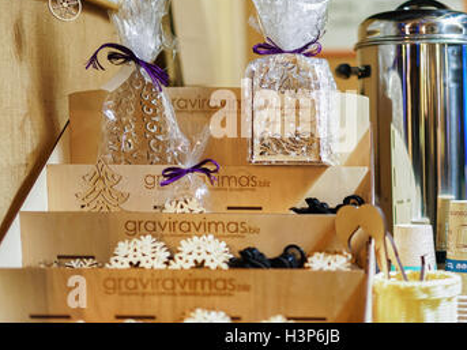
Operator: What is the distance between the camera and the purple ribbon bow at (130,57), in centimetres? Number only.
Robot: 123.0
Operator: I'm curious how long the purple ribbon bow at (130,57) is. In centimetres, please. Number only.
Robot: 9.6
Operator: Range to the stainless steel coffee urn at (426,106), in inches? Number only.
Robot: 55.3
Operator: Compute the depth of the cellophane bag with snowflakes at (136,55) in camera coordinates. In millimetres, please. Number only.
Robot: 1231
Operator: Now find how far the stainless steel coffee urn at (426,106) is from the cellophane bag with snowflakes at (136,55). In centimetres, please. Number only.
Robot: 42.0
